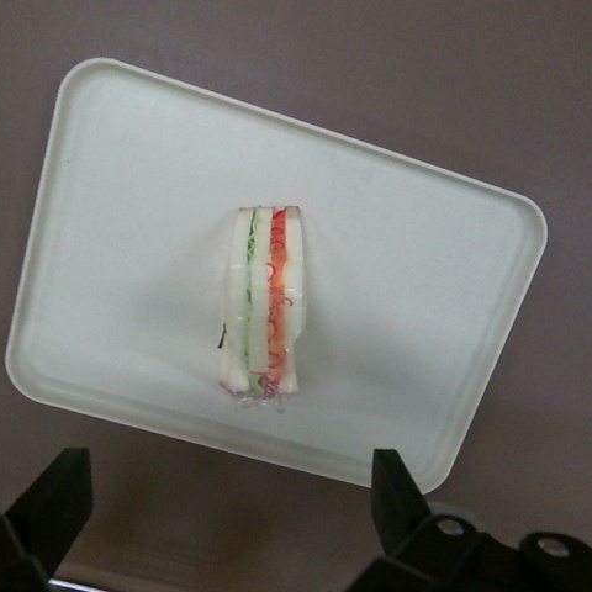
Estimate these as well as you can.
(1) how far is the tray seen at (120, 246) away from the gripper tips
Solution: roughly 24.7cm
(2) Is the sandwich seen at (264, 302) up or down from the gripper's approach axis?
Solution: up
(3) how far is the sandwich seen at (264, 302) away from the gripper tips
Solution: roughly 15.4cm
